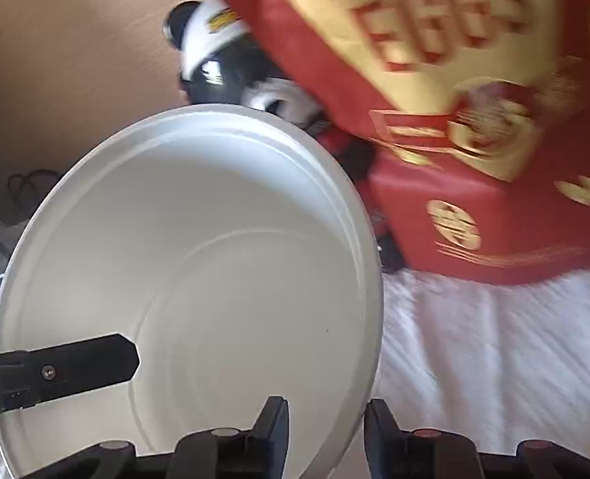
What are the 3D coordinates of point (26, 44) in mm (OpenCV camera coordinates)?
(-260, -194, 414)

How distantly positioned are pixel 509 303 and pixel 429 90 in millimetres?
180

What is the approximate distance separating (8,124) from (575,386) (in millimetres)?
603

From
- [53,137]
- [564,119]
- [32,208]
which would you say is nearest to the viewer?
[564,119]

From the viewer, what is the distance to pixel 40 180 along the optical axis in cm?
57.4

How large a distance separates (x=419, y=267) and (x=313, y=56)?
0.657 feet

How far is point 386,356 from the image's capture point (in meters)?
0.35

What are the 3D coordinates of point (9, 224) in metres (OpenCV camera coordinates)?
(-0.352, -0.026, 0.554)

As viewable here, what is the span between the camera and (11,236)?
52.5 centimetres

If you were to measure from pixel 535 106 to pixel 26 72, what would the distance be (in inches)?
18.06

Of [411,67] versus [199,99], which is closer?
[411,67]

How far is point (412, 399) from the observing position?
0.32m

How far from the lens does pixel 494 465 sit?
82 mm

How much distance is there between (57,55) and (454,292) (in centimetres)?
41.2

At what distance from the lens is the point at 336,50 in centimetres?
22.4

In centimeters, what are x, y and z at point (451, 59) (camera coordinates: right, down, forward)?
(6.8, -8.2, 20.8)

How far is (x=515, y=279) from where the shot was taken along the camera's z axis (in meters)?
0.33

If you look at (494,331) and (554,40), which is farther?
(494,331)

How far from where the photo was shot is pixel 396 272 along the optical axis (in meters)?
0.39

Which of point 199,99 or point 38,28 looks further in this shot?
point 38,28

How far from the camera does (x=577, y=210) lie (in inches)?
10.44

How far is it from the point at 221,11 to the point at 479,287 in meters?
0.25

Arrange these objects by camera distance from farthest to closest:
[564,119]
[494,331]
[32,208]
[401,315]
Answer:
[32,208] → [401,315] → [494,331] → [564,119]
